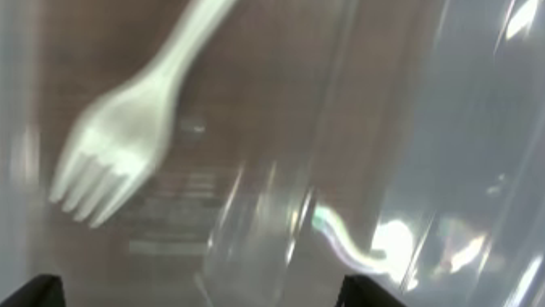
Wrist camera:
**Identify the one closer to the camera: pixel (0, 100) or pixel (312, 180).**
Pixel (0, 100)

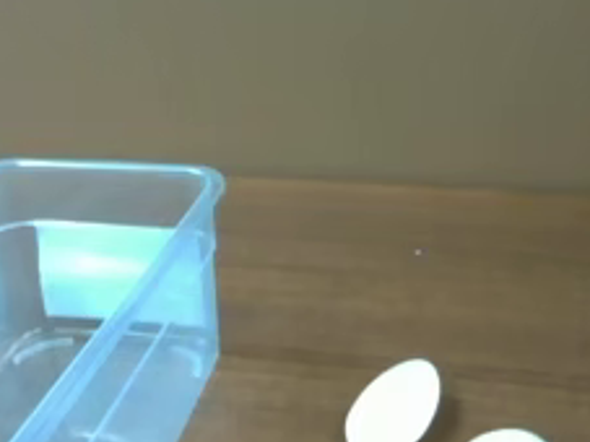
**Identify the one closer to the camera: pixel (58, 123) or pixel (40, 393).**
Pixel (40, 393)

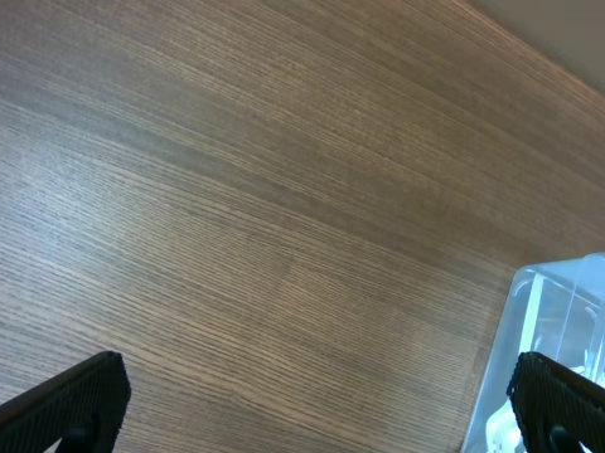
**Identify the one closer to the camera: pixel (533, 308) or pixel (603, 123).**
Pixel (533, 308)

